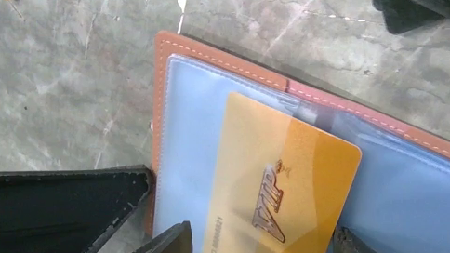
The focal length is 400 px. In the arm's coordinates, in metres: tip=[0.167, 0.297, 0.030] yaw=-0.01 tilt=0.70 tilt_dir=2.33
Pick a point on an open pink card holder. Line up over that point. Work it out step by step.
Open pink card holder: pixel (442, 213)
Going straight down, the gripper lands at: (275, 221)
Offset right in the image ≈ 0.059 m
Offset up in the image ≈ 0.016 m
Image right, in the arm's axes = (cos(yaw), sin(yaw)) = (cos(-0.01), sin(-0.01)) = (1.000, -0.010)
Image up, in the arm's axes = (-sin(yaw), cos(yaw)) = (0.010, 1.000)
Move = offset right × image right + offset up × image up = 0.059 × (1.000, -0.010) + 0.016 × (0.010, 1.000) = (0.059, 0.015) m
New position = tip + move = (0.167, 0.297) + (0.059, 0.015) = (0.226, 0.312) m
Length of the move = √(0.059² + 0.015²) = 0.061 m
Lined up already (within 0.02 m)? 0.061 ≥ 0.02, so no
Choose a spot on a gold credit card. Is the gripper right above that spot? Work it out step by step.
Gold credit card: pixel (279, 204)
Going straight down, the gripper lands at: (275, 221)
Offset right in the image ≈ 0.002 m
Offset up in the image ≈ 0.008 m
Image right, in the arm's axes = (cos(yaw), sin(yaw)) = (cos(-0.01), sin(-0.01)) = (1.000, -0.010)
Image up, in the arm's axes = (-sin(yaw), cos(yaw)) = (0.010, 1.000)
Move = offset right × image right + offset up × image up = 0.002 × (1.000, -0.010) + 0.008 × (0.010, 1.000) = (0.002, 0.008) m
New position = tip + move = (0.167, 0.297) + (0.002, 0.008) = (0.169, 0.305) m
Length of the move = √(0.002² + 0.008²) = 0.008 m
Lined up (within 0.02 m)? 0.008 < 0.02, so yes
